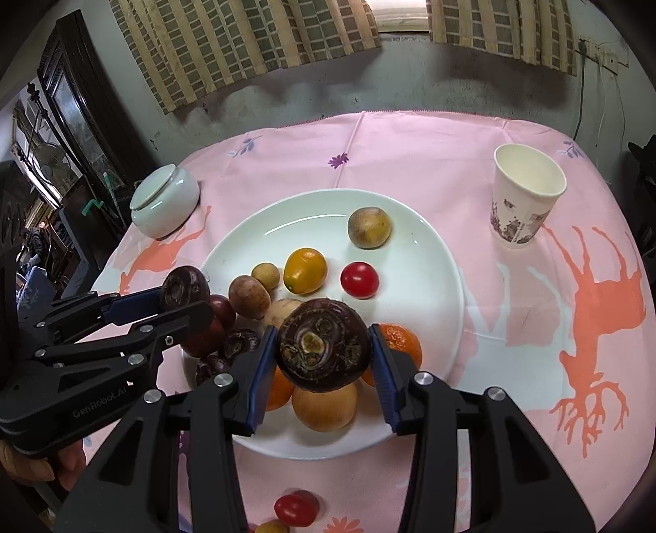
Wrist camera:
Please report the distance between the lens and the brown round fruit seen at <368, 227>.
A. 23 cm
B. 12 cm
A
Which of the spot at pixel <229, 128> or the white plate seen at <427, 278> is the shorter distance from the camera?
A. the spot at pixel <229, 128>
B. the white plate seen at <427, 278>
B
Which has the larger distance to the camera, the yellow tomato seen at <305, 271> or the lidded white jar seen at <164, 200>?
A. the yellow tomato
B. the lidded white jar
B
